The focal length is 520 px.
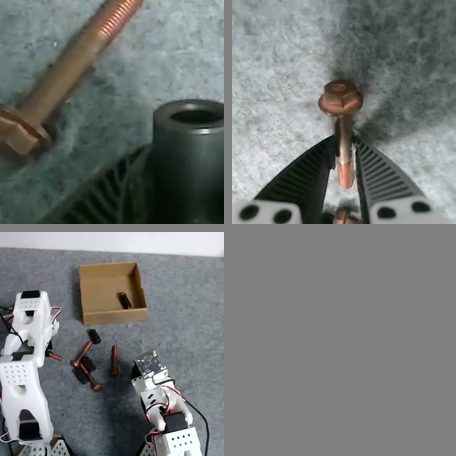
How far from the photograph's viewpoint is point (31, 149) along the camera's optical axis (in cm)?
16.4

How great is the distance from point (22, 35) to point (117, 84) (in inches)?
1.43

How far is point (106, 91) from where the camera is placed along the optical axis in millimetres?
180

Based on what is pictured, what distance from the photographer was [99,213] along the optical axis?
0.348 feet

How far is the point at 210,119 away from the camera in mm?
124

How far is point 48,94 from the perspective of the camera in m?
0.169

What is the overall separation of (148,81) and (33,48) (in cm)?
4.0

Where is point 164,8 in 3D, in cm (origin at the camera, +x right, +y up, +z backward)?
(1.9, 3.8, -19.3)

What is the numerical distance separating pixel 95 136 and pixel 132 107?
0.015 meters

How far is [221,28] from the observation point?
19.0 centimetres

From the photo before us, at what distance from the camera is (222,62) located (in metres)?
0.185

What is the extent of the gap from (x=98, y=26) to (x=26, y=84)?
3.0cm

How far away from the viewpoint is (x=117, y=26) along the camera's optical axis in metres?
0.183

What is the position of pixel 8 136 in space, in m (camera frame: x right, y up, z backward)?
(-0.029, -0.007, -0.160)

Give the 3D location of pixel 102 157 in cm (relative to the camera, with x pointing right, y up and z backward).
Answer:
(-0.3, -1.4, -17.2)

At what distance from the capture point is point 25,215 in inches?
6.51
